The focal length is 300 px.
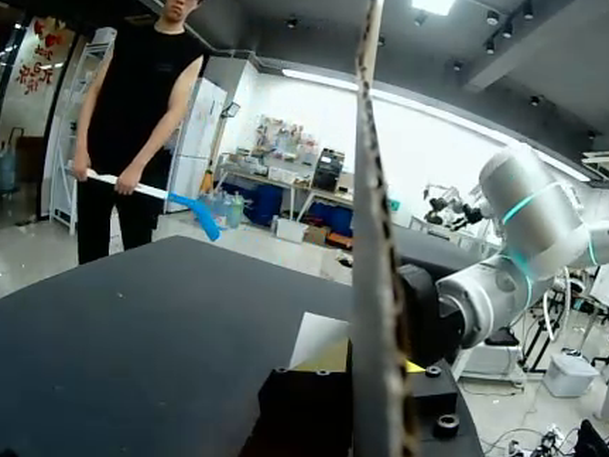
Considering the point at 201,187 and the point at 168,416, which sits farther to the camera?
the point at 201,187

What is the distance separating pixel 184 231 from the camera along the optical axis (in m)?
3.380

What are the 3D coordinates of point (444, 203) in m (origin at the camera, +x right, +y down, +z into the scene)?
(1.024, -0.195, 2.025)

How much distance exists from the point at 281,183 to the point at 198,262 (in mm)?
3870

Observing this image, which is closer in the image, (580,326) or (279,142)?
(580,326)

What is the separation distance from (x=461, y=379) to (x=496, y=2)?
3541 mm

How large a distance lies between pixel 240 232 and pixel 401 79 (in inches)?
131.64

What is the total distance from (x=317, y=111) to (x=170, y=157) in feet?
8.275

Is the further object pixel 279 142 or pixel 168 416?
pixel 279 142

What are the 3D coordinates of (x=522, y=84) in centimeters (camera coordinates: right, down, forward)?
(319.7, -228.9, 326.9)

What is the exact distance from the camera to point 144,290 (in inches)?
17.80

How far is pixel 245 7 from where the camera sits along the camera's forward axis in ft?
12.151

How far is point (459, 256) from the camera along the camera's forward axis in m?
1.552

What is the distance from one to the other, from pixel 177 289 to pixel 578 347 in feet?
11.829

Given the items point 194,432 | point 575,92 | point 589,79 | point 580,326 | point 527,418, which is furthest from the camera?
point 580,326

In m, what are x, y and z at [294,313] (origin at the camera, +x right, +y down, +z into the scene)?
(-0.021, 0.151, 0.523)

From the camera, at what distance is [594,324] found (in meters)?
2.989

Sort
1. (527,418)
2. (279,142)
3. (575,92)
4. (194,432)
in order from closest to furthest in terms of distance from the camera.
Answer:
(194,432) < (527,418) < (575,92) < (279,142)

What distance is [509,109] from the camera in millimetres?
3787

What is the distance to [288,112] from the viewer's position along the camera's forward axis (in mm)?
4880

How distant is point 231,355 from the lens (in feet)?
1.175

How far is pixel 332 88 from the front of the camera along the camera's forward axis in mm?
4702

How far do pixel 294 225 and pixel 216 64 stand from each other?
3.094 meters
